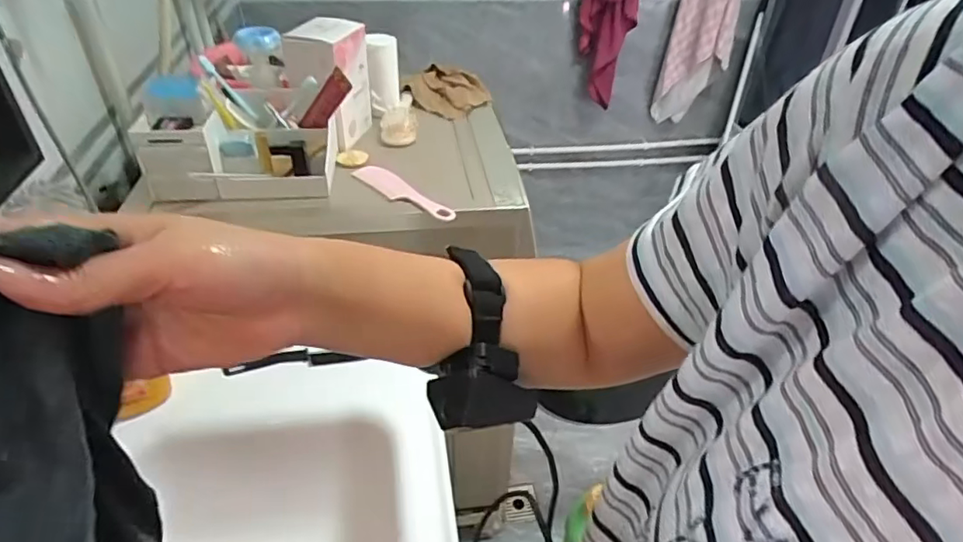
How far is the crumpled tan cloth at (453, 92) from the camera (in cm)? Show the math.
Opposite edges: (412, 75), (488, 104)
True size ≈ 16.0 cm
Size in pixels = sqrt((488 - 412)^2 + (104 - 75)^2) = 81 px
Focal length ≈ 570 px
Depth = focal length * true size / size in pixels = 570 * 16.0 / 81 = 112.6 cm
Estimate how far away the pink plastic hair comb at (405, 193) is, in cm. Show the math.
Opposite edges: (361, 167), (448, 221)
True size ≈ 15.6 cm
Size in pixels = sqrt((448 - 361)^2 + (221 - 167)^2) = 102 px
Depth = focal length * true size / size in pixels = 570 * 15.6 / 102 = 87.2 cm
